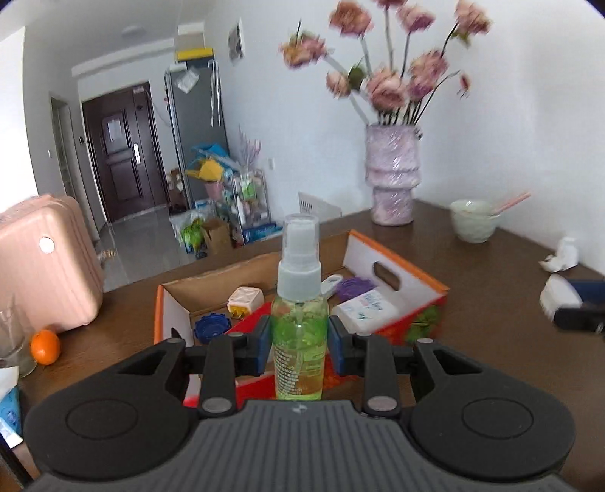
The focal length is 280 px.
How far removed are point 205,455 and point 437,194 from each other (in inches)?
32.57

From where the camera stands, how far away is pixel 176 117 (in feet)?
7.805

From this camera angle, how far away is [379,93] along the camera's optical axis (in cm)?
38.1

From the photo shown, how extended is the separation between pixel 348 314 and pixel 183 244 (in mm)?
2375

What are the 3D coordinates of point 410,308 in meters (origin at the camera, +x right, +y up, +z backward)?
(0.129, -0.065, -0.311)

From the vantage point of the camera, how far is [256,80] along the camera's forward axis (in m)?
1.639

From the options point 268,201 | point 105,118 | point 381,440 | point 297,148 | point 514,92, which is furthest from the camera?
point 105,118

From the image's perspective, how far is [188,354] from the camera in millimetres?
93

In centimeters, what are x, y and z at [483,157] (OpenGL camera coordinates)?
(44.2, 23.1, -55.1)

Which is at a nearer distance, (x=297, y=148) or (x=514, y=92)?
(x=514, y=92)

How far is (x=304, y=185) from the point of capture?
150.9 cm

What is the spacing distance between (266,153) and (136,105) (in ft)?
10.160

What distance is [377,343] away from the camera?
96mm

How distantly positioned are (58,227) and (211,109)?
2655mm

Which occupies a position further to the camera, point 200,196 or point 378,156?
point 200,196

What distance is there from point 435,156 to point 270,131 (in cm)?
127.1

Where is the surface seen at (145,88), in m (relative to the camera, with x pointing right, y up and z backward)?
(-2.354, 2.485, -3.269)

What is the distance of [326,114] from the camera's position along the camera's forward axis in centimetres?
112.7

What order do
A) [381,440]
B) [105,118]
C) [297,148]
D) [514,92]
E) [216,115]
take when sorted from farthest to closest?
[105,118], [216,115], [297,148], [514,92], [381,440]

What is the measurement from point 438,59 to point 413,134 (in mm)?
180

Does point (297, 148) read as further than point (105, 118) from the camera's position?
No

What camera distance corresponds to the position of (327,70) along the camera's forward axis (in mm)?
998

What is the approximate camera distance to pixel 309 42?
332 millimetres
